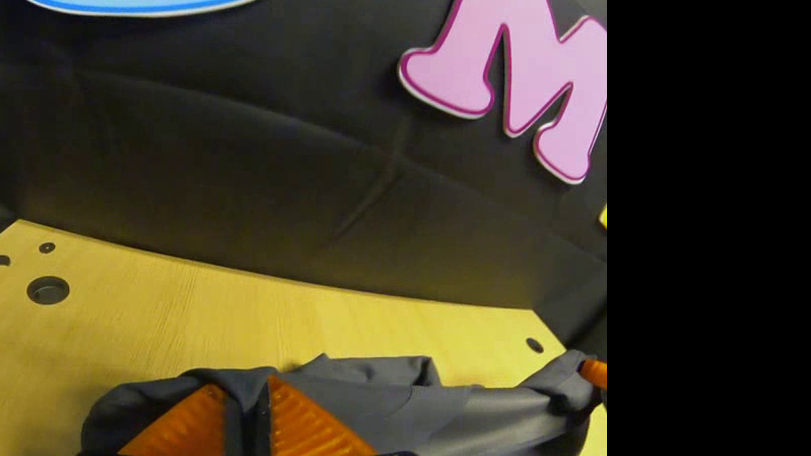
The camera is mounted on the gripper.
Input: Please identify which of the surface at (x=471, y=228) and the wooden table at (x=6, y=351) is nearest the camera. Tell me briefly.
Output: the wooden table at (x=6, y=351)
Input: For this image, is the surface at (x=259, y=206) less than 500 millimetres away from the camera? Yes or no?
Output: yes
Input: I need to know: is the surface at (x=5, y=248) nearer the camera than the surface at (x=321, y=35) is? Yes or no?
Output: no
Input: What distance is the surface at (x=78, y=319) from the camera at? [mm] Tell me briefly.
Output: 269 millimetres or so.
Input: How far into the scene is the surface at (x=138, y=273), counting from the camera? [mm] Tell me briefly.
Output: 369 millimetres or so.
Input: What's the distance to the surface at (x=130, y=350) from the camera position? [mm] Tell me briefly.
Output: The depth is 263 millimetres.
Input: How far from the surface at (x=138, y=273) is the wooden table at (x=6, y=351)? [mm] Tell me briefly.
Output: 206 millimetres
